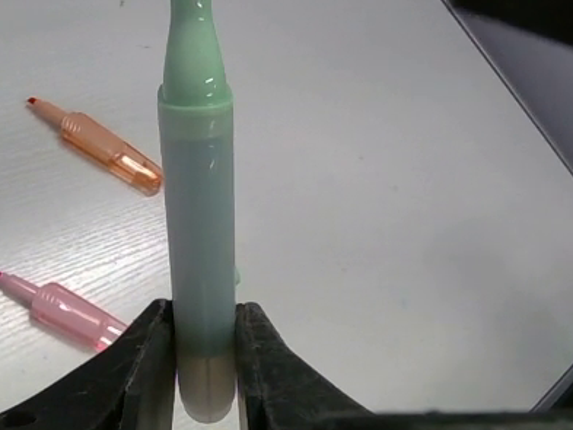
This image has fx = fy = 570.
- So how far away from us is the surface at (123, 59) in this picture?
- 19.2 in
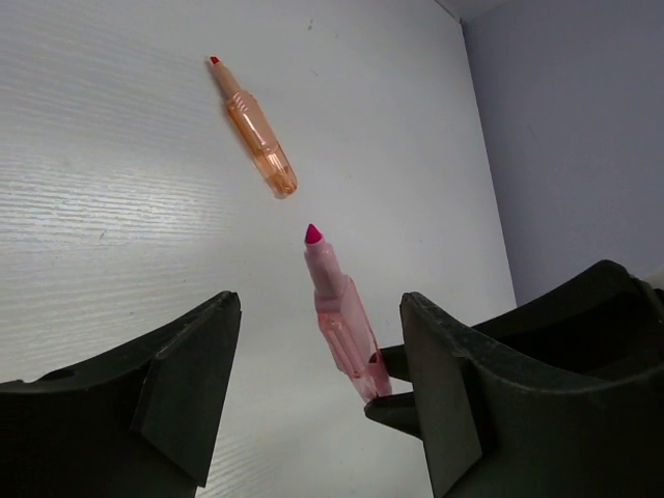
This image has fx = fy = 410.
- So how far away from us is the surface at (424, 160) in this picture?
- 21.7 in
